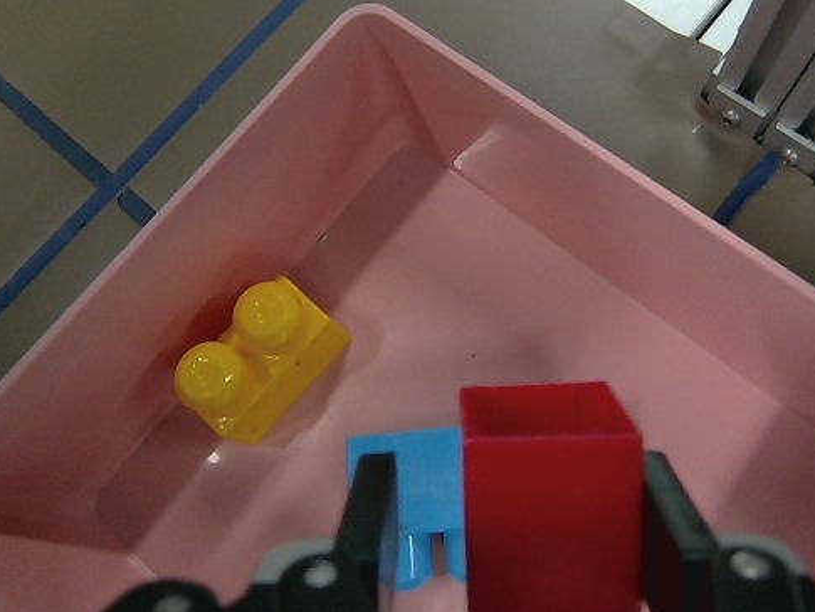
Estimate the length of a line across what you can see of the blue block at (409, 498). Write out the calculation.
Physical size ≈ 5.6 cm
Endpoints: (403, 433), (417, 586)
Apparent size = √((417 - 403)² + (586 - 433)²) = 154 px
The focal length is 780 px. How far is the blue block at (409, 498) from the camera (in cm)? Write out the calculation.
Depth = focal length × physical size / apparent size = 780 × 5.6 / 154 = 28.4 cm
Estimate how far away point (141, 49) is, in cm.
42.3
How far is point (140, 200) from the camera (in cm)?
39.3
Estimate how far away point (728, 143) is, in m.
0.370
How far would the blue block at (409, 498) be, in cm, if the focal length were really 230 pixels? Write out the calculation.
Depth = focal length × physical size / apparent size = 230 × 5.6 / 154 = 8.4 cm
